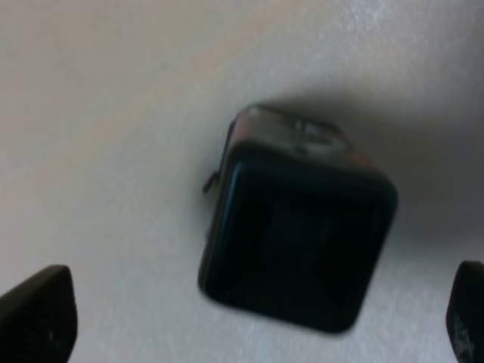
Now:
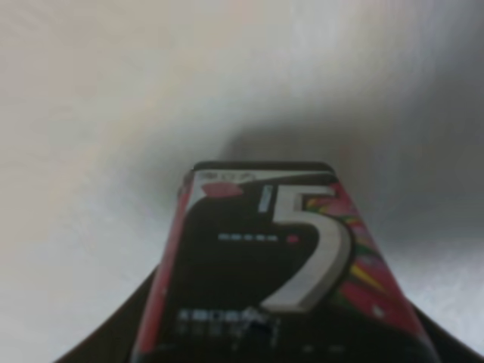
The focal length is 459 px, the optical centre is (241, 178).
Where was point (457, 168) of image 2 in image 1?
[466, 133]
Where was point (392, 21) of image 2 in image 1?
[432, 19]
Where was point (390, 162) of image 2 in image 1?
[417, 123]
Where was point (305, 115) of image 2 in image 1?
[359, 78]
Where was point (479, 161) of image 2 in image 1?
[483, 130]
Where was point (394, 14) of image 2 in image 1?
[434, 14]
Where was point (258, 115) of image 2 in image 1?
[325, 73]
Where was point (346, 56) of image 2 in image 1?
[396, 39]
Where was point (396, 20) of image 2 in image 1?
[435, 18]
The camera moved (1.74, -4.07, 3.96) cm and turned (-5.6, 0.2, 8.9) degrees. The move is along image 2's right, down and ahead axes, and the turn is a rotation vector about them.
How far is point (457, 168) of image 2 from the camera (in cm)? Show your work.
Match in image 1: (466, 133)
Lens distortion: small
With the camera's turn undone = (466, 133) rotated by (5.6, -0.2, -8.9) degrees = (455, 52)
Disparity in y = 52 - 168 = -116 px
Pixels from centre = 52 - 178 = -126 px
Depth = (focal length * move down - pixels from centre * move ahead) / disparity = (459 * (-4.07) - (-126) * 3.96) / (-116) = (-1868.13 - (-498.96)) / (-116) = -1369.17 / (-116) = 11.8 cm
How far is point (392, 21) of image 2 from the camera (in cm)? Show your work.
Match in image 1: (432, 19)
Lens distortion: small
With the camera's turn undone = (432, 19) rotated by (5.6, -0.2, -8.9) degrees = (407, -62)
Disparity in y = -62 - 21 = -83 px
Pixels from centre = -62 - 178 = -240 px
Depth = (focal length * move down - pixels from centre * move ahead) / disparity = (459 * (-4.07) - (-240) * 3.96) / (-83) = (-1868.13 - (-950.4)) / (-83) = -917.73 / (-83) = 11.1 cm
